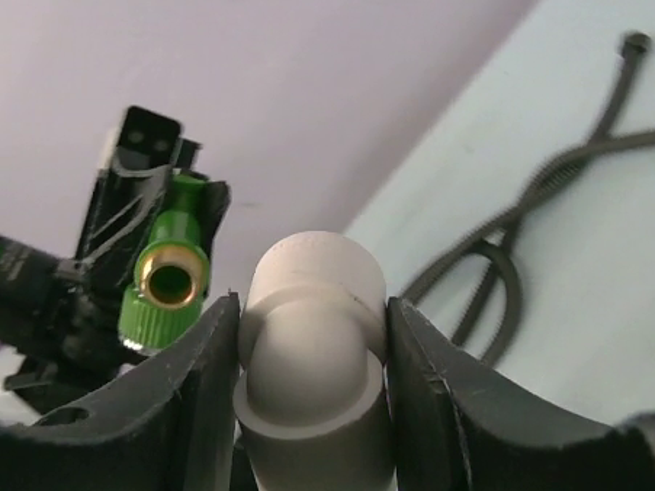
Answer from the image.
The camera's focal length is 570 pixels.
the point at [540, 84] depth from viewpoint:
0.592m.
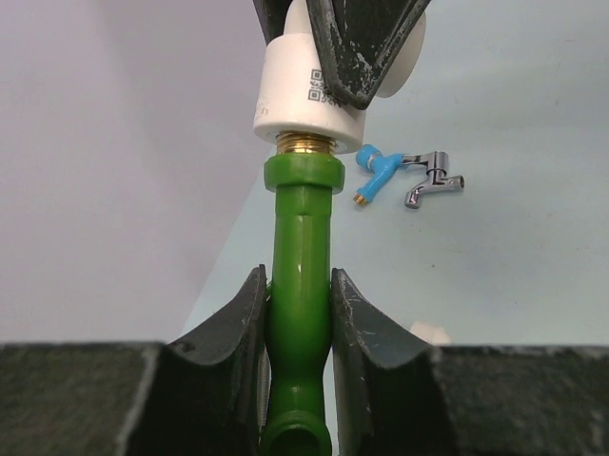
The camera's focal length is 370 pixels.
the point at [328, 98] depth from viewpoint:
0.116m.
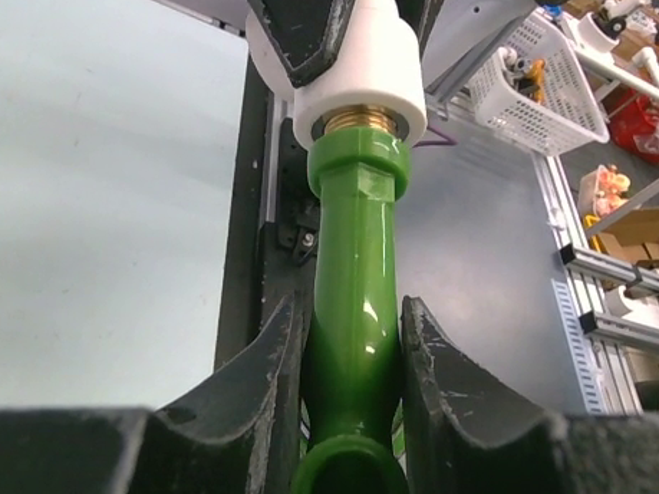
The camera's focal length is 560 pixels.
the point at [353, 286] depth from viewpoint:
0.123m.
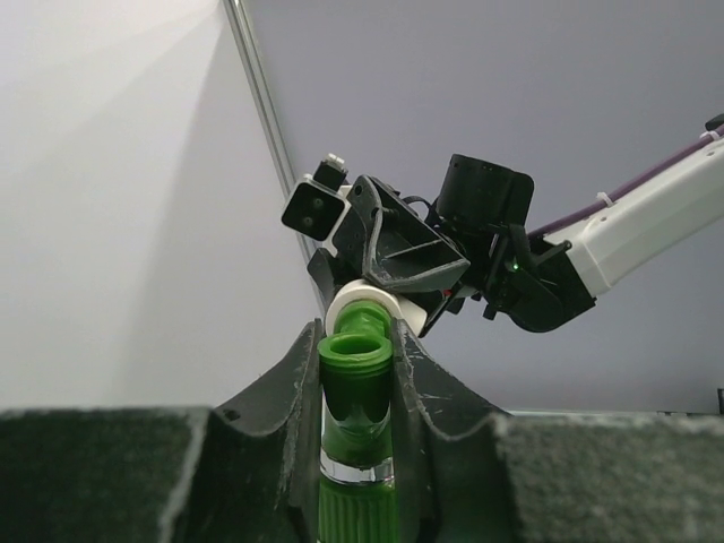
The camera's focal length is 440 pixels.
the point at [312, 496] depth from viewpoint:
0.093m.
